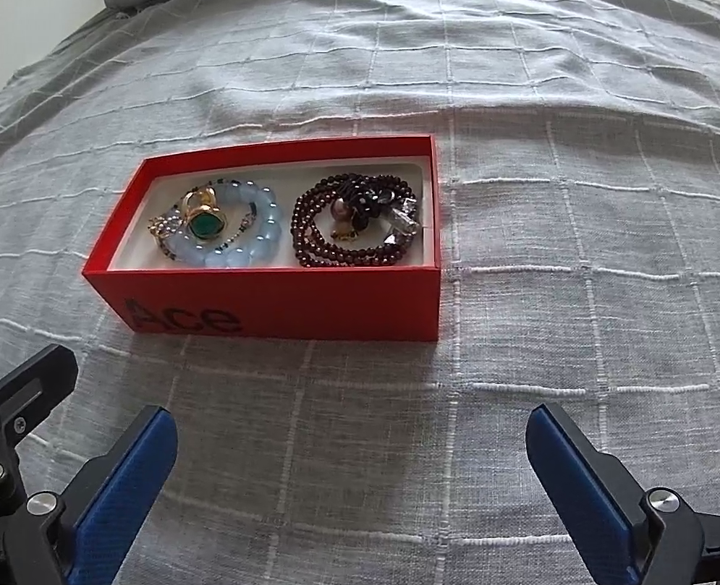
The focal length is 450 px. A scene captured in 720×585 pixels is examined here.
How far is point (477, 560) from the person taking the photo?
15.2 centimetres

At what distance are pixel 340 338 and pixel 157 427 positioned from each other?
0.13 metres

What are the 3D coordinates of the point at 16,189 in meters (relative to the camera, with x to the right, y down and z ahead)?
(-0.385, -0.114, 0.381)

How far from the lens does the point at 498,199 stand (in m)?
0.26

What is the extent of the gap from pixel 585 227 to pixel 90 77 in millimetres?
632

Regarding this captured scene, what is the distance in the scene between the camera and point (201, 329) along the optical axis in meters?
0.23

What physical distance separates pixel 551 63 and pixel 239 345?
35.8 centimetres

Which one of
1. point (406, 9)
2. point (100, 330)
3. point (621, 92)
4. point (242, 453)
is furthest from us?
point (406, 9)

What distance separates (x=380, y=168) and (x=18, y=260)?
12.64 inches

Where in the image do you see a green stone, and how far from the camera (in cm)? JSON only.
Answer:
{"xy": [204, 225], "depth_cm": 22.2}

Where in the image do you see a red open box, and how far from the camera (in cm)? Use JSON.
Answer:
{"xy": [278, 301], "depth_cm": 19.9}

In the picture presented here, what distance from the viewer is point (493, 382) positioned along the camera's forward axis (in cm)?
19.6

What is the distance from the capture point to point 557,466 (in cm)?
9.2

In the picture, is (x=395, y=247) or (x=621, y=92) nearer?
(x=395, y=247)

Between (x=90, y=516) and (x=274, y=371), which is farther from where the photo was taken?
(x=274, y=371)

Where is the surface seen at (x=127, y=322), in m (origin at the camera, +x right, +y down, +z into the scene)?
(-0.135, 0.018, 0.235)

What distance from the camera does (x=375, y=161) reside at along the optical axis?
23.5cm

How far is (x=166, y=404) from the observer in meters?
0.22

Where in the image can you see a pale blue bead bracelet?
[250, 238]

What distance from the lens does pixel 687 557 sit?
49mm
